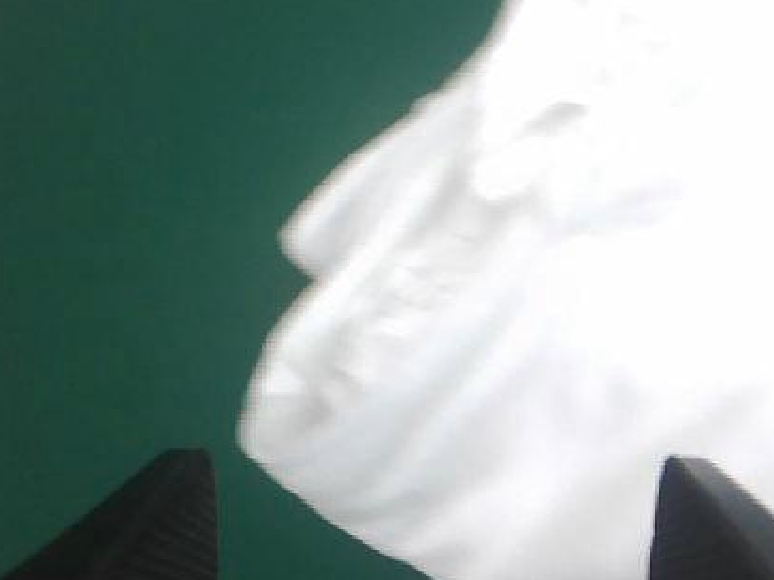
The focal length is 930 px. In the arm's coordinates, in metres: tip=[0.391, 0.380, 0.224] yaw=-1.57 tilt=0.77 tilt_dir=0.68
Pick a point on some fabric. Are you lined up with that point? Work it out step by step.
Fabric: at (703, 215)
Spot straight below the gripper: (703, 504)
Offset right in the image ≈ 0.004 m
Offset up in the image ≈ 0.074 m
Image right, in the arm's axes = (cos(yaw), sin(yaw)) = (cos(-1.57), sin(-1.57)) = (0.001, -1.000)
Image up, in the arm's axes = (-sin(yaw), cos(yaw)) = (1.000, 0.001)
Move = offset right * image right + offset up * image up = 0.004 * (0.001, -1.000) + 0.074 * (1.000, 0.001) = (0.074, -0.004) m
Target = tip + move = (0.391, 0.380) + (0.074, -0.004) = (0.465, 0.376) m
Distance to move = sqrt(0.074^2 + (-0.004)^2) = 0.074 m
Lined up (within 0.02 m)? 0.074 >= 0.02, so no
